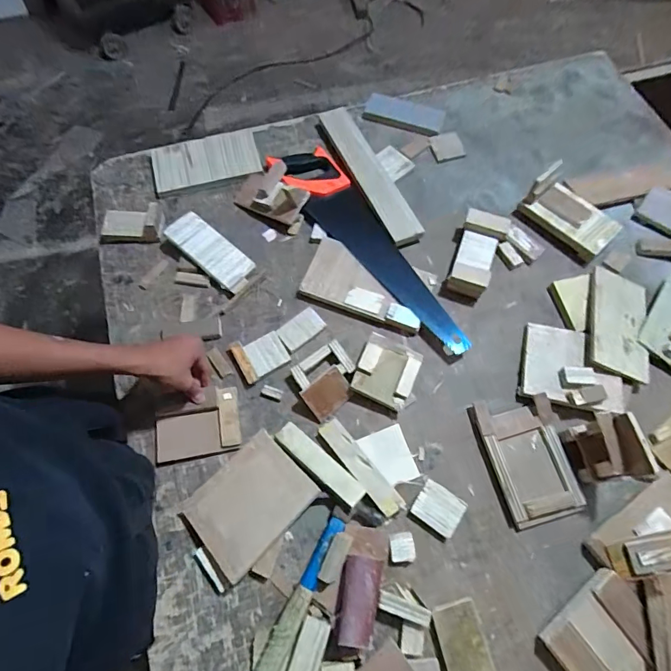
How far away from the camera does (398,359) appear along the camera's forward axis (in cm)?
66.0

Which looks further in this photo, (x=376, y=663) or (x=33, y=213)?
(x=33, y=213)

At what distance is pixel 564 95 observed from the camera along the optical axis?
0.938m

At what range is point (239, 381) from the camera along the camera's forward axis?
2.217 ft

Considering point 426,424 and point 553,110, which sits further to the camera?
point 553,110

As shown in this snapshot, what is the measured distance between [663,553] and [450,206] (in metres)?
0.654

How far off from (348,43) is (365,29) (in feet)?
0.401

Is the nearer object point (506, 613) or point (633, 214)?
point (506, 613)

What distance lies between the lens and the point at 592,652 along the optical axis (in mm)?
528

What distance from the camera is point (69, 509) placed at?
0.326 metres

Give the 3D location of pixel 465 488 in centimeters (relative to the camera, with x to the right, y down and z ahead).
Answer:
(19.7, 23.2, 62.2)

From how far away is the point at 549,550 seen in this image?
1.923 feet

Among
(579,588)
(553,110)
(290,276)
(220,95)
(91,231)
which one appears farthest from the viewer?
(220,95)

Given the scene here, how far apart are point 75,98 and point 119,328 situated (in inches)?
86.85

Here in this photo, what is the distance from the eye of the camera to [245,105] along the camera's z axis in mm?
2214

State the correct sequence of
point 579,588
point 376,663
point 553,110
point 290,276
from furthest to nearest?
point 553,110, point 290,276, point 579,588, point 376,663

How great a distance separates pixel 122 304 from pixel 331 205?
42.8cm

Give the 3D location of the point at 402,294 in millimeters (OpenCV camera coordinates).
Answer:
(118, -72, 722)

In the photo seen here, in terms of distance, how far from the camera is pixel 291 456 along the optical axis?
1.954 ft

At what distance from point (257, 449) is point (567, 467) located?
46.5 centimetres

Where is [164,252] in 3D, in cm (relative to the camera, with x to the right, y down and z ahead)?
(-32.1, -15.5, 77.0)

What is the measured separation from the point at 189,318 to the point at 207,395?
0.159 metres

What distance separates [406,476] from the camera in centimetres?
62.1
